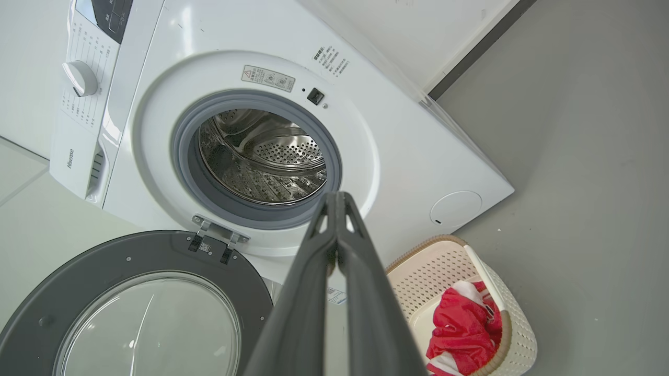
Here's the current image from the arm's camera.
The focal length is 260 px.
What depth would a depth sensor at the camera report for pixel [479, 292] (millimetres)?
Estimated at 474mm.
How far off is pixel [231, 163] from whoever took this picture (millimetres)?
It's about 878mm away.
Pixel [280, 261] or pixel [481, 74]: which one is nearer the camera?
Pixel [280, 261] is nearer the lens.
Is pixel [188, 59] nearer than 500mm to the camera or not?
Yes
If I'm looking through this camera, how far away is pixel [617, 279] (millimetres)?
Maybe 370mm.
